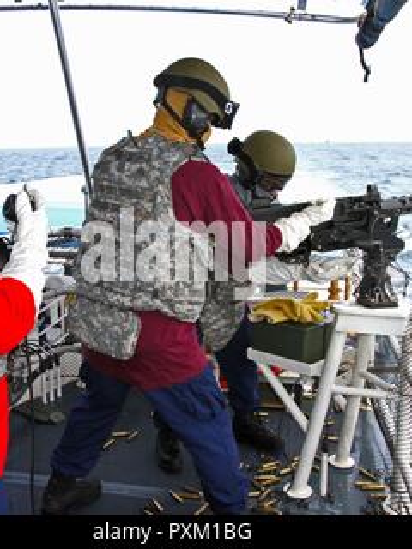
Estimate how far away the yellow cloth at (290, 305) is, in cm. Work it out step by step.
Opposite edges: (251, 308), (329, 308)
Physical span ≈ 37.9 cm
Span in pixels = 329 − 251 = 78 px
Focal length ≈ 590 px
Depth = focal length × physical span / span in pixels = 590 × 37.9 / 78 = 286.7 cm
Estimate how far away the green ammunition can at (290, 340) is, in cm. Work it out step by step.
Opposite edges: (249, 340), (329, 341)
Physical span ≈ 37.5 cm
Span in pixels = √((329 − 249)² + (341 − 340)²) = 80 px
Depth = focal length × physical span / span in pixels = 590 × 37.5 / 80 = 276.6 cm
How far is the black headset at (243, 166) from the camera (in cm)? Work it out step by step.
Opposite edges: (232, 138), (254, 193)
Physical span ≈ 36.0 cm
Span in pixels = √((254 − 232)² + (193 − 138)²) = 59 px
Depth = focal length × physical span / span in pixels = 590 × 36.0 / 59 = 360.0 cm
